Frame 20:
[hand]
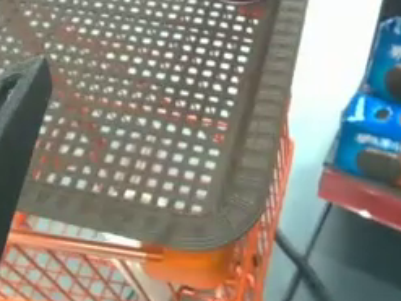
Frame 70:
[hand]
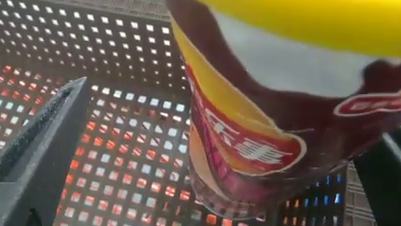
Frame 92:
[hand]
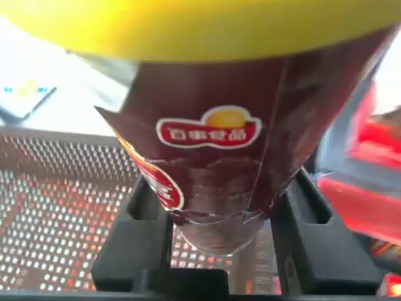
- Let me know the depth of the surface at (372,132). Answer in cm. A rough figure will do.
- About 22 centimeters.
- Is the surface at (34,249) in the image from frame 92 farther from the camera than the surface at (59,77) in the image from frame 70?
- Yes.
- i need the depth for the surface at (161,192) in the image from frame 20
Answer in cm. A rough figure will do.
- About 34 centimeters.
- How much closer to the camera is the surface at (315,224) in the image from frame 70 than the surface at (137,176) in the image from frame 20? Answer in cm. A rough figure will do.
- 18 centimeters.
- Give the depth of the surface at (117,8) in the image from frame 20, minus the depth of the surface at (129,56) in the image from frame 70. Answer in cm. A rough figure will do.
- 20 centimeters.
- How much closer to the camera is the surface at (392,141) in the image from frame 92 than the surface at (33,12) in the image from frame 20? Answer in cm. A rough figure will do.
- 23 centimeters.
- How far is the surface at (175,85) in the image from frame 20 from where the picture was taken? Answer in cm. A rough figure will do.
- About 40 centimeters.
